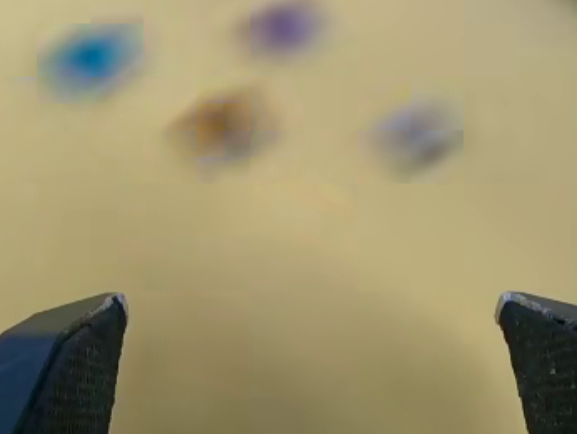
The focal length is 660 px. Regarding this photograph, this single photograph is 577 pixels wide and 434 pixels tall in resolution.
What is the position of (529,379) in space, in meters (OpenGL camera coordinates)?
(0.036, -0.024, -0.098)

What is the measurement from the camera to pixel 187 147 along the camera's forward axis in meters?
0.200

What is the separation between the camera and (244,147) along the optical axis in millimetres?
204

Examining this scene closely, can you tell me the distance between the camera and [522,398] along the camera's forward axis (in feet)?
0.328

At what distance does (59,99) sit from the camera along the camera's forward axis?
206mm

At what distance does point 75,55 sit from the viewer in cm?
22.1

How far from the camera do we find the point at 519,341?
0.332 feet

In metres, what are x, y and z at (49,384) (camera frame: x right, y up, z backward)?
(-0.026, -0.018, -0.068)

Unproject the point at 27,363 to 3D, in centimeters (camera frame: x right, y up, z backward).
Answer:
(-2.8, -1.6, -6.9)

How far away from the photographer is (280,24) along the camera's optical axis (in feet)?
0.819

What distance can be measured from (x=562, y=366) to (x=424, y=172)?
12.5 cm

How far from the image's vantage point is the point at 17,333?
7.5cm

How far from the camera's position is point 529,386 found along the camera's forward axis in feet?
0.321
